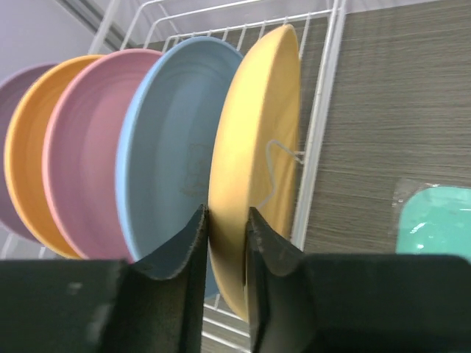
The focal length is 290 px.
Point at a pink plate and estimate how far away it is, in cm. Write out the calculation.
Position in the image: (84, 128)
Edges: (80, 255), (109, 54)
Size in pixels = sqrt((109 - 80)**2 + (255 - 54)**2) = 203 px
Physical size ~ 14.0 cm
Depth = focal length * physical size / size in pixels = 290 * 14.0 / 203 = 20.0 cm
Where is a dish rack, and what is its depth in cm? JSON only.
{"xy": [232, 337], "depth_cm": 28.9}
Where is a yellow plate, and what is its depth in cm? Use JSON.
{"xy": [238, 165], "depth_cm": 12.4}
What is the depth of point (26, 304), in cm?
3.1
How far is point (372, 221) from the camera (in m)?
0.27
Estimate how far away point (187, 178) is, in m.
0.19
